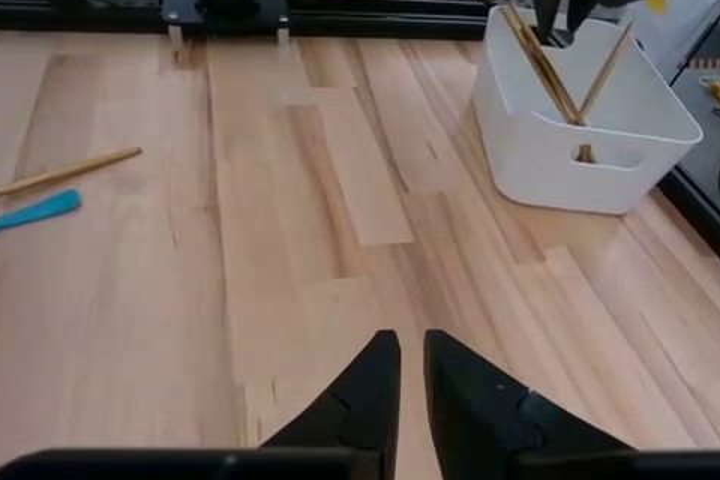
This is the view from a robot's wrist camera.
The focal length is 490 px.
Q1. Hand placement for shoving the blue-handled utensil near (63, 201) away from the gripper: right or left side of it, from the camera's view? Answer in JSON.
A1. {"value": "right"}

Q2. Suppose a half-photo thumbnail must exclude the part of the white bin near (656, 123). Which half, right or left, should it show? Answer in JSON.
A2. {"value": "left"}

